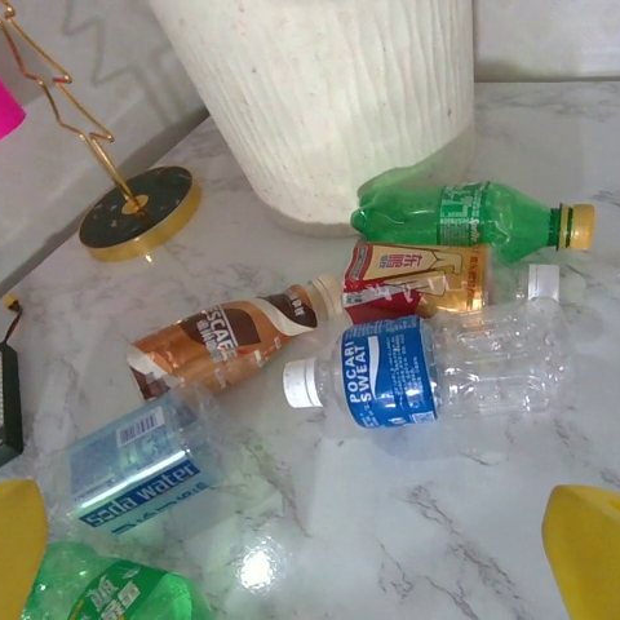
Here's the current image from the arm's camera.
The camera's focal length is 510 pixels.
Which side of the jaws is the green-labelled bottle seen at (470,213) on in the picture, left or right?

right

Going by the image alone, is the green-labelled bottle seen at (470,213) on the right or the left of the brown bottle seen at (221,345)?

right

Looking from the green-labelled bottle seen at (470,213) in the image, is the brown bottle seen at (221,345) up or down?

down

